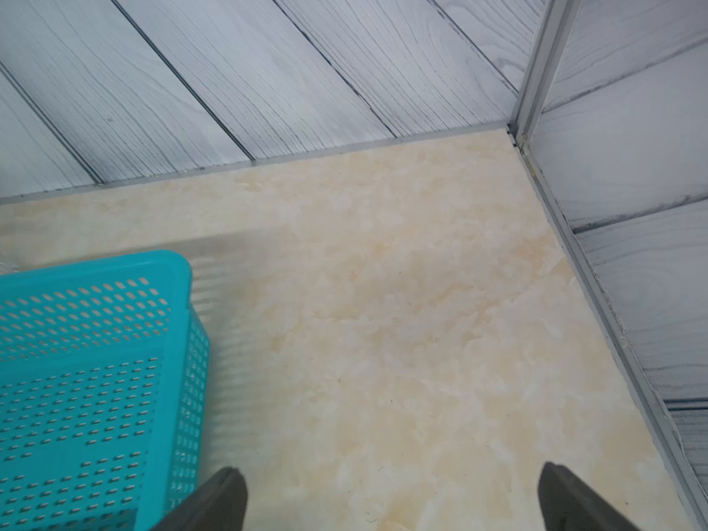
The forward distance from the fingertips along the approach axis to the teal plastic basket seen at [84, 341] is eight inches.
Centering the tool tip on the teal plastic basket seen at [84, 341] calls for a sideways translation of thirteen inches to the left.
